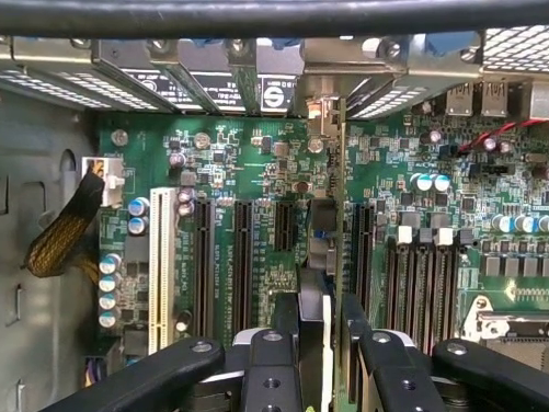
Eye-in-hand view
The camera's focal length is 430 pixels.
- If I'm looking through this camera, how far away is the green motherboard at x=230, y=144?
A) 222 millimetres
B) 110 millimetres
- A) 222 millimetres
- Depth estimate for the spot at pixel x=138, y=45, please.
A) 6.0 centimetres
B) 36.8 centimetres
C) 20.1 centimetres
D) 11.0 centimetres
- D) 11.0 centimetres
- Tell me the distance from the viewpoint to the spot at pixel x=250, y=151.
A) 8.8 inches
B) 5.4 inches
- A) 8.8 inches
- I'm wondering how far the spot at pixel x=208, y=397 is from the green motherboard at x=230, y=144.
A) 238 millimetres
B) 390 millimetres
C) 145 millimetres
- C) 145 millimetres
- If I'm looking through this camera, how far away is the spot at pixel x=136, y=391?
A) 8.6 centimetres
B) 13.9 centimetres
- A) 8.6 centimetres
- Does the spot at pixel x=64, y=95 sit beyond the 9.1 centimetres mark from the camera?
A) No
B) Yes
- B) Yes
